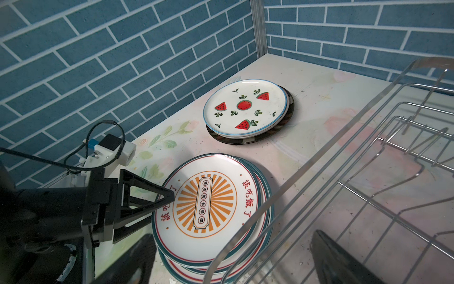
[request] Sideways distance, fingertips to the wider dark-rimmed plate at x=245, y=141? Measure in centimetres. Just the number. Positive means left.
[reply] -3.6
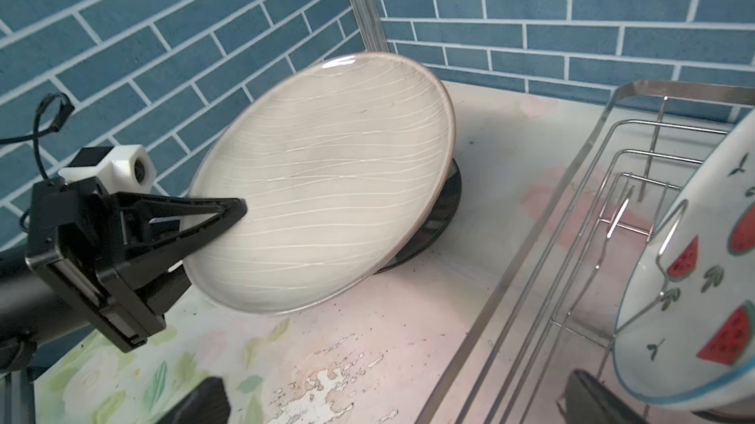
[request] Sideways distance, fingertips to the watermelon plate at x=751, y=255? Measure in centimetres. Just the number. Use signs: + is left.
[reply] -19.2
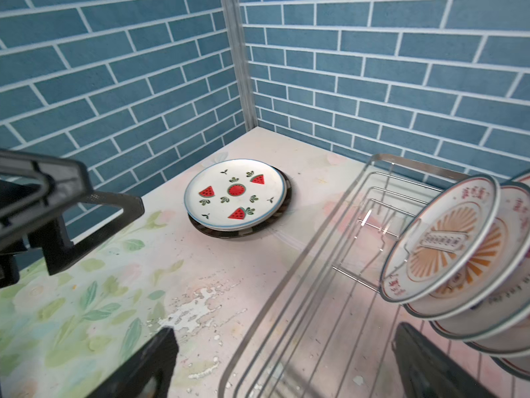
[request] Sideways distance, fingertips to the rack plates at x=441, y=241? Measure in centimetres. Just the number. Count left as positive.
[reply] -18.8
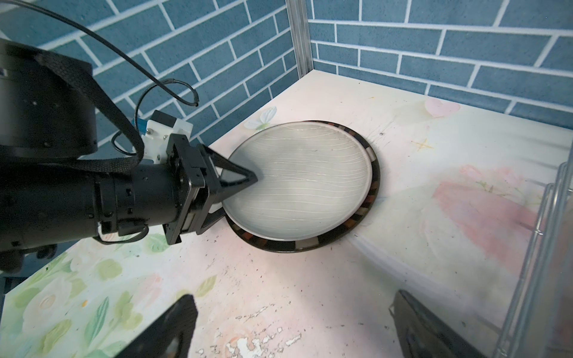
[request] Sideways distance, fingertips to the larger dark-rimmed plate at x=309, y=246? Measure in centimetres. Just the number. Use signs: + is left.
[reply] -2.2
